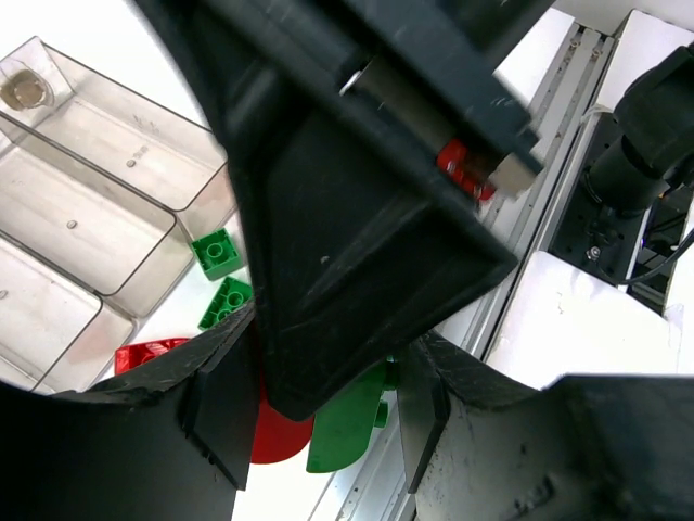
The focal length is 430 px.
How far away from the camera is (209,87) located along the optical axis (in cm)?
7.7

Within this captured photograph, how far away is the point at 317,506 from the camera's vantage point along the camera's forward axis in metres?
0.303

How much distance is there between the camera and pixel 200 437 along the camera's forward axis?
3.16 inches

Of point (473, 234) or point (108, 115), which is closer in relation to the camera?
point (473, 234)

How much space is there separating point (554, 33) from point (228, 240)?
0.479 metres

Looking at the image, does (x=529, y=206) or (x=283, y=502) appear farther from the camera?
(x=529, y=206)

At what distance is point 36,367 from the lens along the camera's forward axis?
32.6 cm

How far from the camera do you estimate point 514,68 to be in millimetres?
497

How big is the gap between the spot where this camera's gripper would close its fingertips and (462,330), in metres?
0.254

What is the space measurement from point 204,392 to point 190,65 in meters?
0.061

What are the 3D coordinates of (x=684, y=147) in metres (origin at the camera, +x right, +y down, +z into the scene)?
(0.245, -0.085, 0.305)

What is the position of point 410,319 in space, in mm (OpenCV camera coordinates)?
(14, 12, 97)

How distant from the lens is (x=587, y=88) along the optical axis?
50.9 cm

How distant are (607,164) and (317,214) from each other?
39.7 cm

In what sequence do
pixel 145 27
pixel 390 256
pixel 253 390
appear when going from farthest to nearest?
pixel 145 27, pixel 253 390, pixel 390 256

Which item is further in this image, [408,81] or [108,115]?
[108,115]

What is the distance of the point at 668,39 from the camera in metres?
0.522

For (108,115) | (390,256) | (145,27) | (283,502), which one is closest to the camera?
(390,256)

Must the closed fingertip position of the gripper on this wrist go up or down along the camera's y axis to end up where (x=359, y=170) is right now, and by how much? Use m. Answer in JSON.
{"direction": "up", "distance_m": 0.035}

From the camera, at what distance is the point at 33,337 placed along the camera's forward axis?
1.101 feet

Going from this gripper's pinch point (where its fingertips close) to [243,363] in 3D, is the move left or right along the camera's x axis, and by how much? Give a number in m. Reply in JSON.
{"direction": "left", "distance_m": 0.021}

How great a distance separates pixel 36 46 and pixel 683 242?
0.625 m

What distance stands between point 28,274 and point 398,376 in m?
0.366

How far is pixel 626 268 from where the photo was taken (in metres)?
0.388

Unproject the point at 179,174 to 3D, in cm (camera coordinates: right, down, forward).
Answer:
(-16.1, -8.7, 40.7)

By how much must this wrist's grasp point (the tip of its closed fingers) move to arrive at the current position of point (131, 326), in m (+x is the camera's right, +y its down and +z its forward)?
(-0.169, 0.033, 0.195)

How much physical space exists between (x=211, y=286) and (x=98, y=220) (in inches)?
4.90
